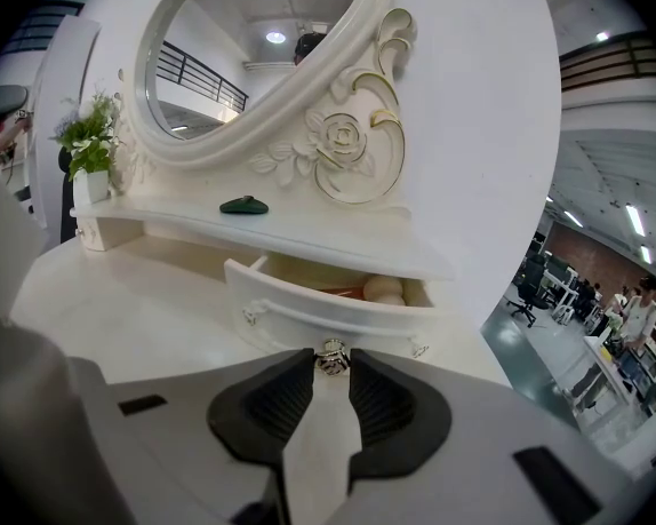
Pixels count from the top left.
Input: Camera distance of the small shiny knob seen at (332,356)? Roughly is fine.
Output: about 10 cm
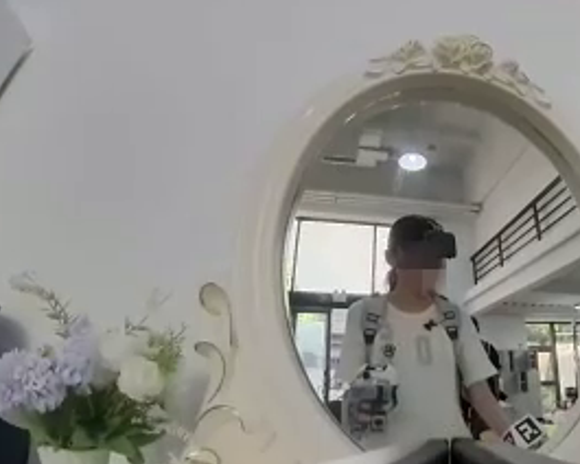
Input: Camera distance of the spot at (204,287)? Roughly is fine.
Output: about 38 cm
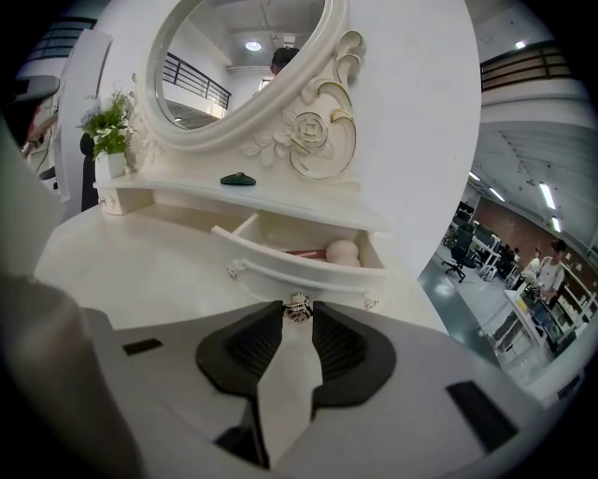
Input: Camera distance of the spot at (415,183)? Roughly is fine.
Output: about 25 cm
